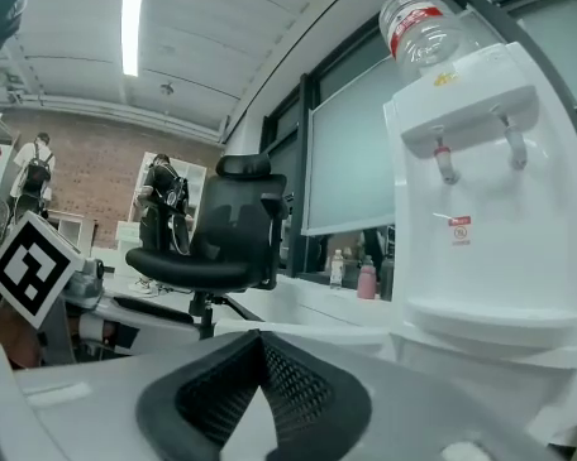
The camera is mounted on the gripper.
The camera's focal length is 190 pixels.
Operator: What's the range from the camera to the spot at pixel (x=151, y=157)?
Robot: roughly 2.35m
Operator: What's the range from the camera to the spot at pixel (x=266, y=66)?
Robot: roughly 1.88m
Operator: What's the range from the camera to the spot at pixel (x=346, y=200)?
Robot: roughly 1.29m
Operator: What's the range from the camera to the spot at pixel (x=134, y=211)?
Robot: roughly 2.29m
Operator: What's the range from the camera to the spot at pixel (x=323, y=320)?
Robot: roughly 0.79m
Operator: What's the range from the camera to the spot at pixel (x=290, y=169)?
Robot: roughly 1.92m
